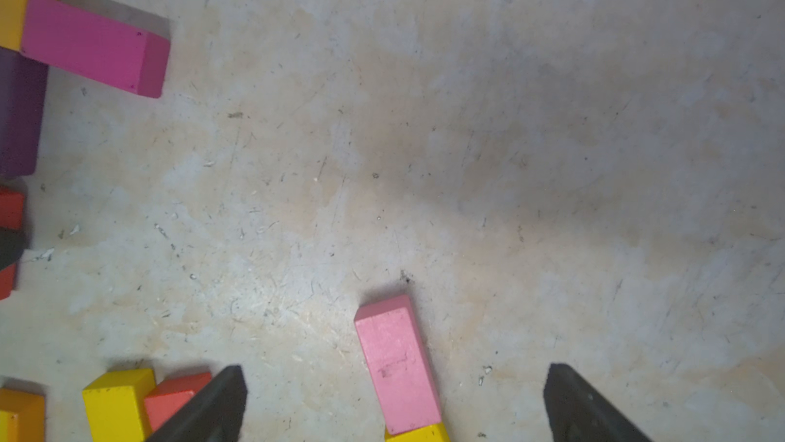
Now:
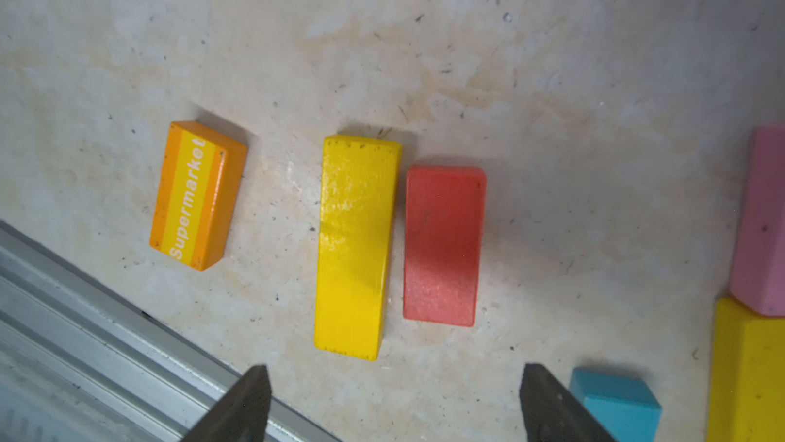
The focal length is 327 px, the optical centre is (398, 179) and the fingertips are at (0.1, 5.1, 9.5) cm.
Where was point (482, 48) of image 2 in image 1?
[184, 297]
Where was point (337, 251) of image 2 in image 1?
out of view
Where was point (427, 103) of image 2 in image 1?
[161, 338]
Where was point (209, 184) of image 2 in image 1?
[9, 441]
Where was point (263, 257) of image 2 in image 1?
out of view
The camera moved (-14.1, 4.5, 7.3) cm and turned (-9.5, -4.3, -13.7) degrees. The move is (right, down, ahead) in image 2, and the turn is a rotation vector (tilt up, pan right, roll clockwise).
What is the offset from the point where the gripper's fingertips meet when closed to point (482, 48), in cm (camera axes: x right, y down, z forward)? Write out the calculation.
Match in image 1: (184, 297)
Lens distortion: small
With the camera's turn undone = (184, 297) rotated by (9.5, 4.3, 13.7) degrees = (210, 189)
Shift in x = 210 - 482 = -272 px
Pixels from centre = 210 - 398 = -188 px
Depth = (focal length * move right - pixels from centre * move ahead) / shift = (327 * (-14.1) - (-188) * 7.3) / (-272) = (-4610.7 - (-1372.4)) / (-272) = -3238.3 / (-272) = 11.9 cm
Right of the camera ~ 3.1 cm
Down from the camera ~ -4.5 cm
From the fingertips = (right, down, depth) - fingertips = (3.1, -4.5, 11.9) - (0.1, 5.1, 9.5) = (3.0, -9.6, 2.4) cm
Between the fingers? no
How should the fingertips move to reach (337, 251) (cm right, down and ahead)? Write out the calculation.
Match in image 1: out of view, so can't triangulate
Estimated depth ~ 13.2 cm
Right of the camera ~ -2.5 cm
Down from the camera ~ 2.7 cm
From the fingertips = (right, down, depth) - fingertips = (-2.5, 2.7, 13.2) - (0.1, 5.1, 9.5) = (-2.6, -2.4, 3.7) cm
Between the fingers? no
